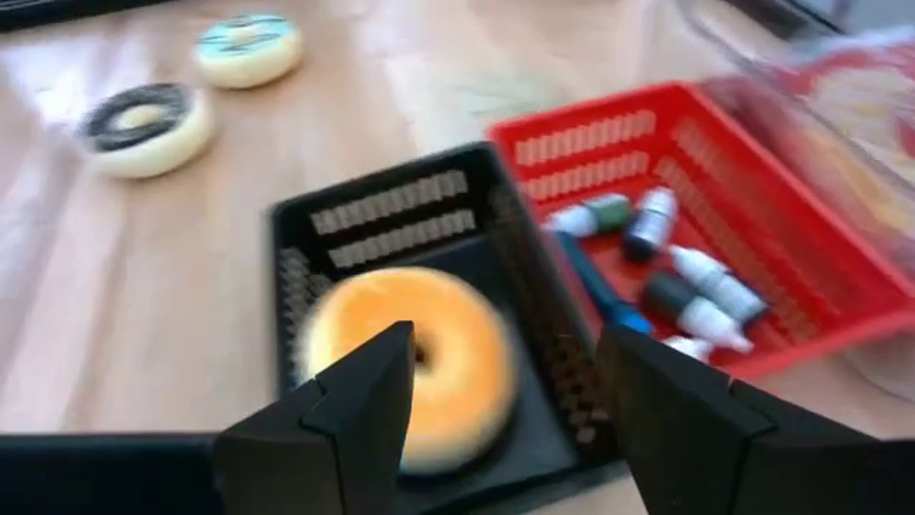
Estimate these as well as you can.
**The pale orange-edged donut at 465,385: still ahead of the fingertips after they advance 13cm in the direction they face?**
No.

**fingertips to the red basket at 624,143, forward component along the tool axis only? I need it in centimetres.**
17

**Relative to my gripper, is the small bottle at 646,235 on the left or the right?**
right

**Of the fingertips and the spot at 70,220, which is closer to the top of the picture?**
The spot at 70,220.

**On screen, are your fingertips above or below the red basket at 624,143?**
Below.

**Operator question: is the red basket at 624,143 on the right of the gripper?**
Yes.

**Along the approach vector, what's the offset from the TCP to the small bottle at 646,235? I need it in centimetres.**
13

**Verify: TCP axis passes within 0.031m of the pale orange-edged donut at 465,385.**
No.

